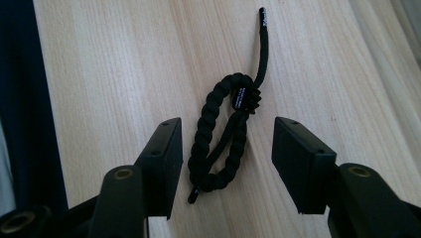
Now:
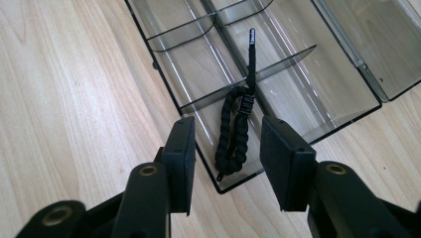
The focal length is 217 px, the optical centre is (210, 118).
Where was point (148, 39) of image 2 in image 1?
out of view
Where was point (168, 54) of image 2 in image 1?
out of view
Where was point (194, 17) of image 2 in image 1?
out of view
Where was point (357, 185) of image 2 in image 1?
on the gripper
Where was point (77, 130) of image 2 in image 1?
[278, 63]
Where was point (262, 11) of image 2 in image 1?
out of view
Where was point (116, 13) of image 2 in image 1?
out of view
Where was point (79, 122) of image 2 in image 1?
[281, 54]
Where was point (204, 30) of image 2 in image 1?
out of view
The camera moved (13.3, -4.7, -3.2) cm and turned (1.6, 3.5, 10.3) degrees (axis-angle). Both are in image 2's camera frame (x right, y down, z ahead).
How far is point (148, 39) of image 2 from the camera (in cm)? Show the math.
Same point in image 1: out of view, so can't triangulate
Estimated depth ≈ 18.5 cm
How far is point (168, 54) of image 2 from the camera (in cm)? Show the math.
Same point in image 1: out of view, so can't triangulate
Estimated depth ≈ 18.8 cm
